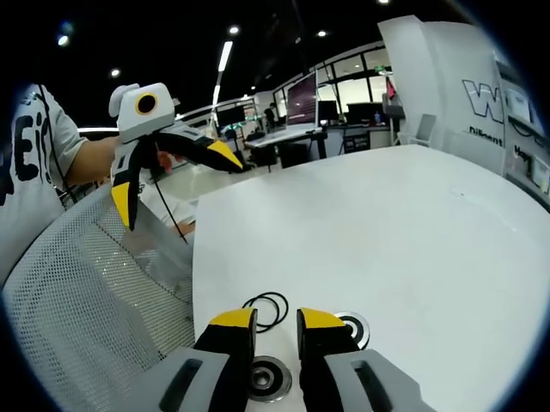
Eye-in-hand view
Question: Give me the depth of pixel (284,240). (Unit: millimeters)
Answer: I'd say 272 mm.

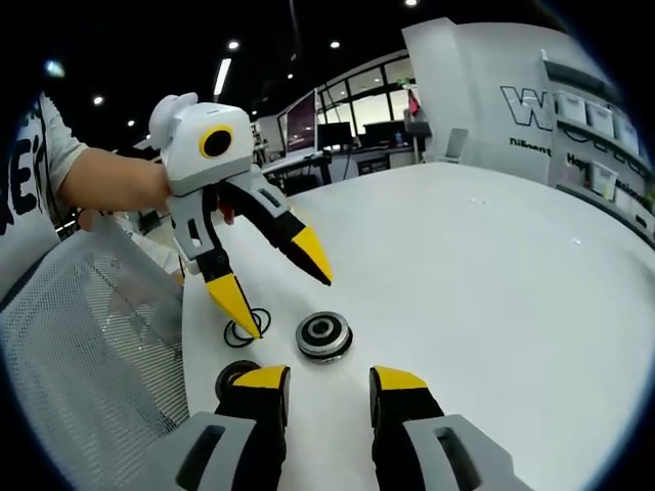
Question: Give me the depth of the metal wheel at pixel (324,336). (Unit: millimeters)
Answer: I'd say 153 mm.

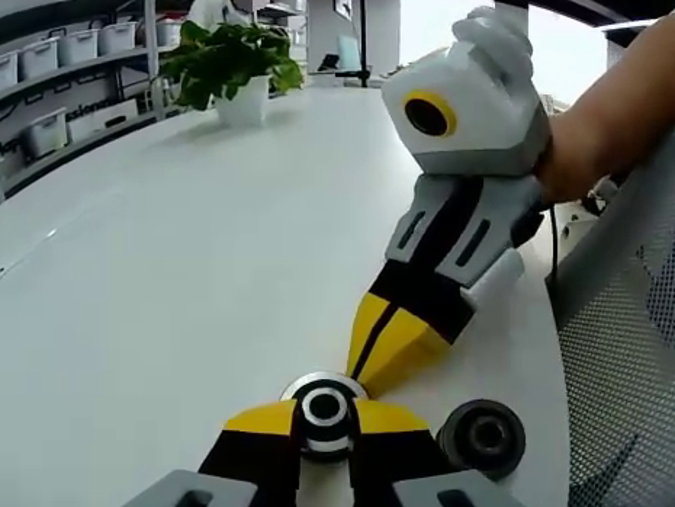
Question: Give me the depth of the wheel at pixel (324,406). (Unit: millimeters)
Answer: I'd say 125 mm.

